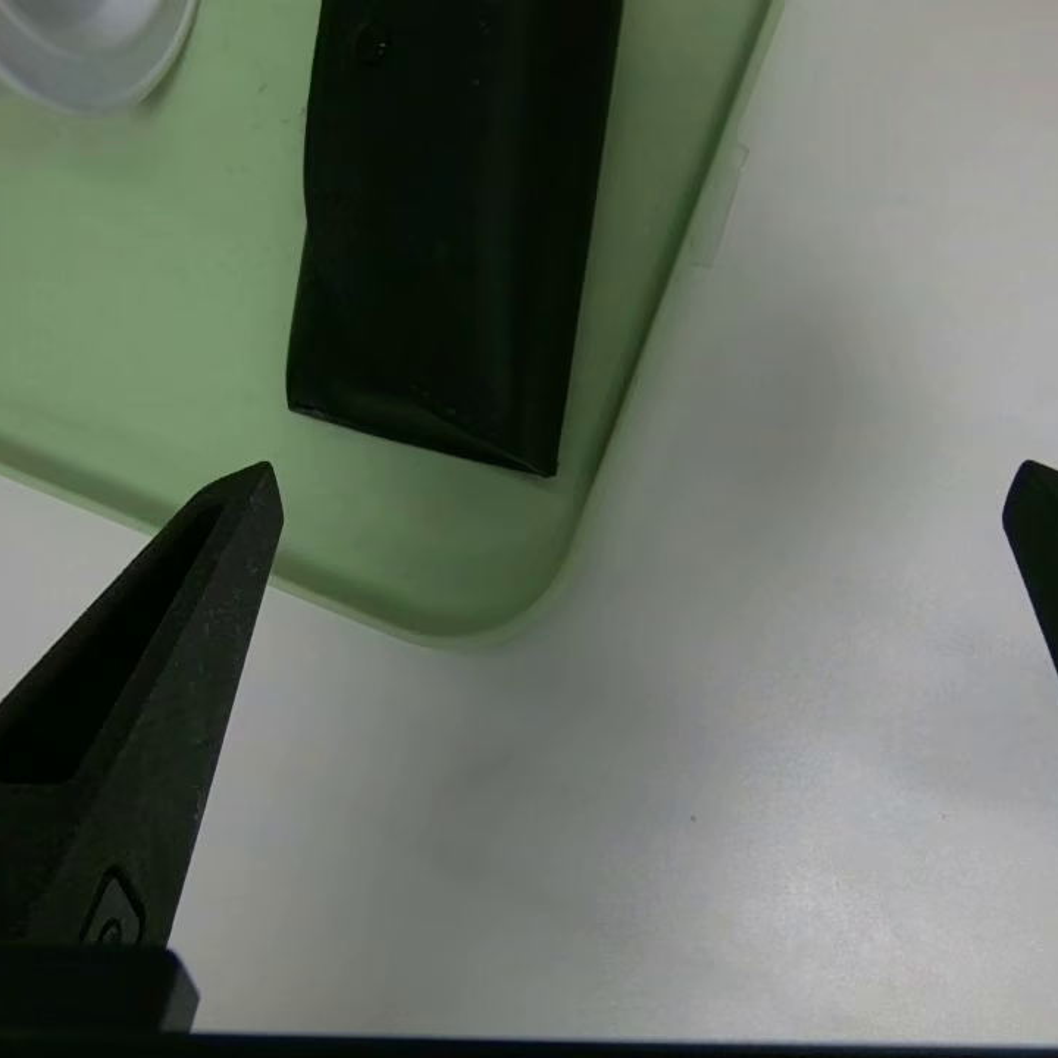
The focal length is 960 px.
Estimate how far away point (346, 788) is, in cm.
24.9
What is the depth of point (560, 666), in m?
0.240
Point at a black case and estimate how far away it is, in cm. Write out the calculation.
Location: (462, 85)
Endpoints: (306, 200), (589, 239)
Size in the image = √((589 - 306)² + (239 - 200)²) = 286 px
Real size ≈ 6.4 cm
Distance = focal length × real size / size in the image = 960 × 6.4 / 286 = 21.5 cm
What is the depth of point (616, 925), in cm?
23.8
